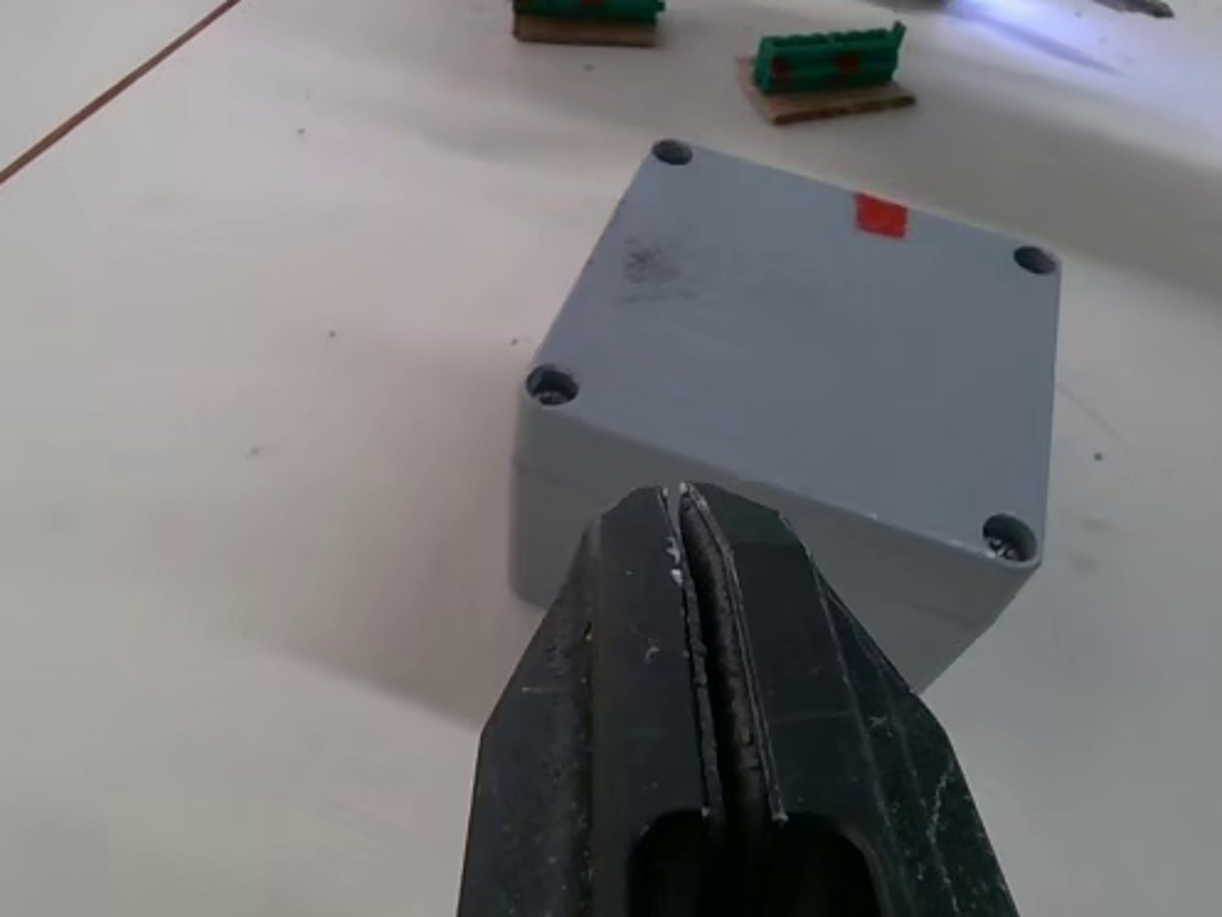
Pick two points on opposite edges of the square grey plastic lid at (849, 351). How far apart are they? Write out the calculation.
Real size ≈ 7.3 cm
Endpoints: (585, 274), (1051, 411)
Size in pixels = √((1051 − 585)² + (411 − 274)²) = 486 px
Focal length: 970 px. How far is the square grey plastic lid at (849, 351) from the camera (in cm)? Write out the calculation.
Depth = focal length × real size ÷ size in pixels = 970 × 7.3 ÷ 486 = 14.6 cm
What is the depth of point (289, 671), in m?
0.172
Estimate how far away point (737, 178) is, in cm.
18.0
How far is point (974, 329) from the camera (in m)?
0.151
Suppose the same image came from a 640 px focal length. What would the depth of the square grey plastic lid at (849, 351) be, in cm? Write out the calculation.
Depth = focal length × real size ÷ size in pixels = 640 × 7.3 ÷ 486 = 9.6 cm
